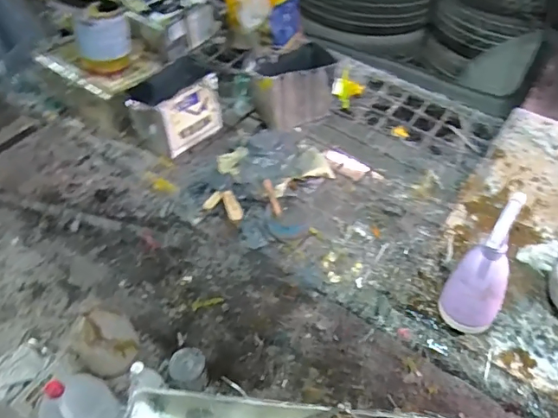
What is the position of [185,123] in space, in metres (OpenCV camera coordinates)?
(-0.185, -0.169, 0.989)

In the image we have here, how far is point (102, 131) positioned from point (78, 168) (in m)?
1.06

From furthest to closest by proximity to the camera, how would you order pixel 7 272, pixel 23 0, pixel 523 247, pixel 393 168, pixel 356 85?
1. pixel 7 272
2. pixel 23 0
3. pixel 356 85
4. pixel 393 168
5. pixel 523 247

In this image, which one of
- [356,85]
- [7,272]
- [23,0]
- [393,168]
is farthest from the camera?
[7,272]

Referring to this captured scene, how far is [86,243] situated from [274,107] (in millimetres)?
1088

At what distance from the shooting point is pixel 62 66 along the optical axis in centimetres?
103.5

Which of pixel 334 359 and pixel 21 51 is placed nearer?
pixel 21 51

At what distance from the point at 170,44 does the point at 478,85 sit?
1.22 metres

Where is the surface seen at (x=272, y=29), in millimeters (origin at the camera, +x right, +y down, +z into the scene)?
(-14, -435, 1194)

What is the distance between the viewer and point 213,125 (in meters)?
1.04

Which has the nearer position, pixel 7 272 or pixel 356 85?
pixel 356 85

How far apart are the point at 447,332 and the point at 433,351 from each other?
0.04 m

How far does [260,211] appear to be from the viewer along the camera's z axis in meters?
0.89

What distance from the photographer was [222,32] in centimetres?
129.4

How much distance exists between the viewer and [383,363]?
145.6 cm

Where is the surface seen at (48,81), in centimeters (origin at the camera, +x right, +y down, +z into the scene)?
(-49.6, -27.5, 108.8)

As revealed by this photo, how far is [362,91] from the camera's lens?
44.82 inches

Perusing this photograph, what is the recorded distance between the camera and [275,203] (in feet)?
2.84

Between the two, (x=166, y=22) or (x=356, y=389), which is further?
(x=356, y=389)

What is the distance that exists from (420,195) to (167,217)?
1.15m

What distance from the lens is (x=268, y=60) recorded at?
102.2cm

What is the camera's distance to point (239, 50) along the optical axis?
1.25 meters

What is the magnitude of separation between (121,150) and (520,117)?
0.86 metres
